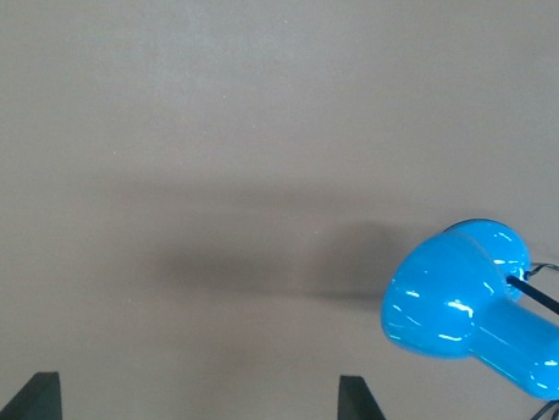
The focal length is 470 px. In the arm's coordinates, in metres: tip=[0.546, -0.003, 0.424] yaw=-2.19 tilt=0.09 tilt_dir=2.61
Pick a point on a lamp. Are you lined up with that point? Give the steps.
Lamp: at (450, 307)
Where the gripper would land: (221, 192)
Error right in the picture ~ 0.181 m
Error up in the picture ~ -0.055 m
Picture right, in the arm's axes = (cos(yaw), sin(yaw)) = (cos(-2.19), sin(-2.19)) = (-0.580, -0.814)
Picture up, in the arm's axes = (-sin(yaw), cos(yaw)) = (0.814, -0.580)
Move = error right * picture right + error up * picture up = 0.181 * (-0.580, -0.814) + (-0.055) * (0.814, -0.580) = (-0.150, -0.115) m
Goal = tip + move = (0.546, -0.003) + (-0.150, -0.115) = (0.396, -0.118) m
Length of the move = sqrt((-0.150)**2 + (-0.115)**2) = 0.189 m
Lined up (within 0.02 m)? 0.189 >= 0.02, so no
